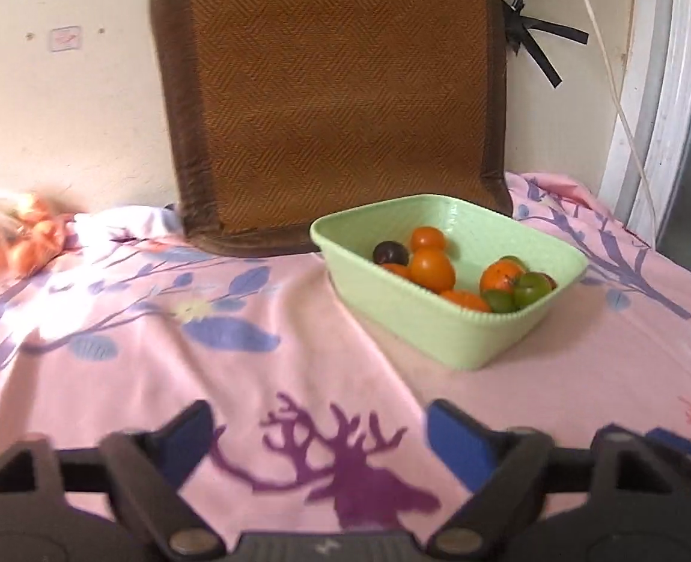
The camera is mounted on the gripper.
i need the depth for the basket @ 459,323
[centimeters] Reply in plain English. The basket @ 459,323 has a depth from the camera of 23.8 cm.
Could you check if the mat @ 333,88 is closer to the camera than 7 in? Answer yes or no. No
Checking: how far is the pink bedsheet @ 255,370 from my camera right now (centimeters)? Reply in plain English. The range from the camera to the pink bedsheet @ 255,370 is 25.5 cm.
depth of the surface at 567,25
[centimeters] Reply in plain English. Seen from the camera, the surface at 567,25 lies at a depth of 48.2 cm.
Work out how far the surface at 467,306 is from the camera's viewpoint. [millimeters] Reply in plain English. Along the camera's viewing axis, the surface at 467,306 is 270 mm out.
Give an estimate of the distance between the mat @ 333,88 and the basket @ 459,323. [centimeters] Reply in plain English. The Euclidean distance from the mat @ 333,88 to the basket @ 459,323 measures 29.8 cm.
